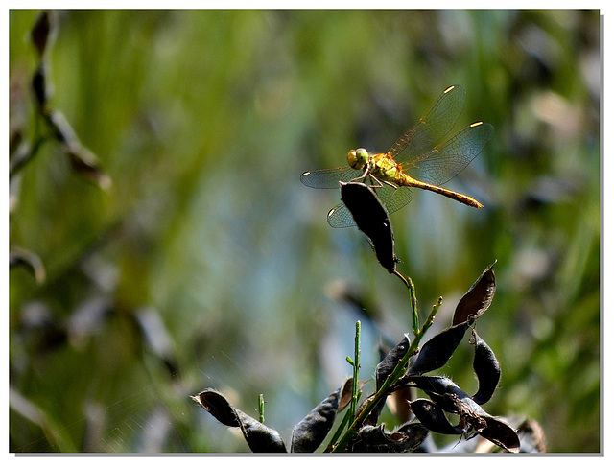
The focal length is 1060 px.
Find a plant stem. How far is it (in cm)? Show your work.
Pixel: (392, 375)
Endpoints: (335, 452), (438, 298)
Size in pixels = sqrt((438 - 335)**2 + (452 - 298)**2) = 185 px
Real size ~ 5.2 cm
Depth = focal length * real size / size in pixels = 1060 * 5.2 / 185 = 29.8 cm
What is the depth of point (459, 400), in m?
0.29
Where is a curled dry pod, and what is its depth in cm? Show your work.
Pixel: (243, 421)
Endpoints: (200, 393), (285, 452)
Size in pixels = sqrt((285 - 200)**2 + (452 - 393)**2) = 103 px
Real size ~ 2.9 cm
Depth = focal length * real size / size in pixels = 1060 * 2.9 / 103 = 29.8 cm
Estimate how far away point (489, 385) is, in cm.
29.2
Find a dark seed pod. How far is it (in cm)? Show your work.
Pixel: (389, 438)
Endpoints: (352, 446), (428, 433)
Size in pixels = sqrt((428 - 352)**2 + (446 - 433)**2) = 77 px
Real size ~ 2.1 cm
Depth = focal length * real size / size in pixels = 1060 * 2.1 / 77 = 28.9 cm
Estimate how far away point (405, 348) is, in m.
0.30
